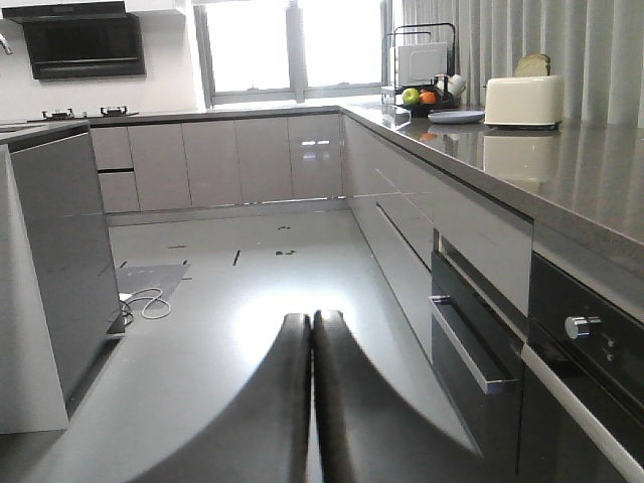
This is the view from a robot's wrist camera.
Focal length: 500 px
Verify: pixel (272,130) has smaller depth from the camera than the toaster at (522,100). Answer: nope
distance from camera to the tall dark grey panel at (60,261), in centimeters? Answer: about 164.5 centimeters
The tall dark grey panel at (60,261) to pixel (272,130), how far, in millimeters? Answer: about 2325 millimeters
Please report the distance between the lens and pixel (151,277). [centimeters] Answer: about 280.1 centimeters
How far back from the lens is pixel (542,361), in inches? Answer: about 31.3 inches
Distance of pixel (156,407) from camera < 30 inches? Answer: nope
